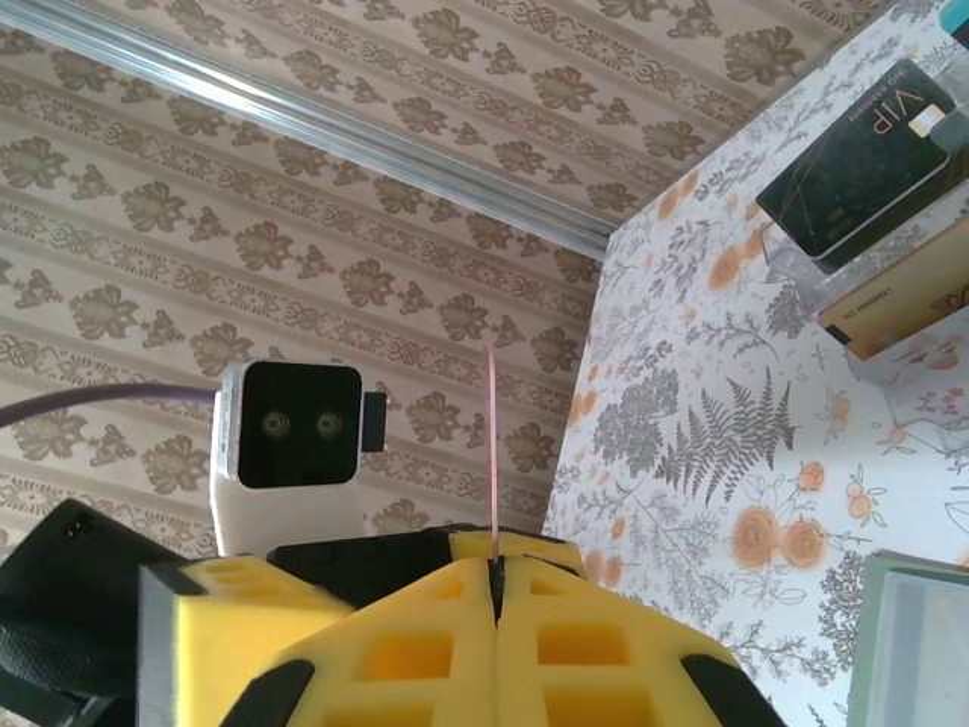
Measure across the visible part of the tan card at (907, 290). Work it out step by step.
Physical span ~ 3.2 cm
Opposite edges: (890, 265), (930, 324)
Span in pixels = sqrt((930 - 890)**2 + (324 - 265)**2) = 71 px
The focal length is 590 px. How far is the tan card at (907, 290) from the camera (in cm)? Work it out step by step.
Depth = focal length * physical span / span in pixels = 590 * 3.2 / 71 = 26.6 cm
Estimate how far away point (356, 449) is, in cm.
20.5
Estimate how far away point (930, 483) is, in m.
0.283
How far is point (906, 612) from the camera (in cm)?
26.2
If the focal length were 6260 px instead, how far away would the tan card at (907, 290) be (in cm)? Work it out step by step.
Depth = focal length * physical span / span in pixels = 6260 * 3.2 / 71 = 282.1 cm
